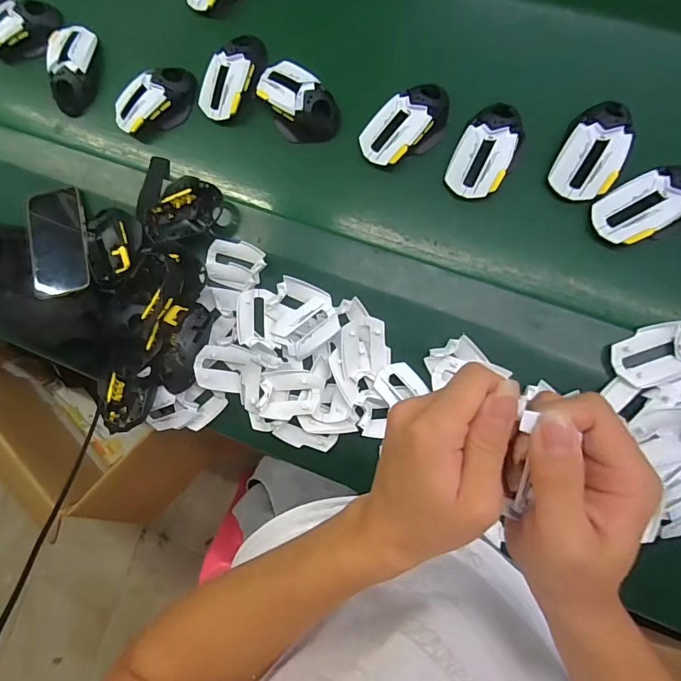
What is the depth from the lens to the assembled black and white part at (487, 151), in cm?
52.6
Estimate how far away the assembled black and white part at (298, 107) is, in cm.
56.8
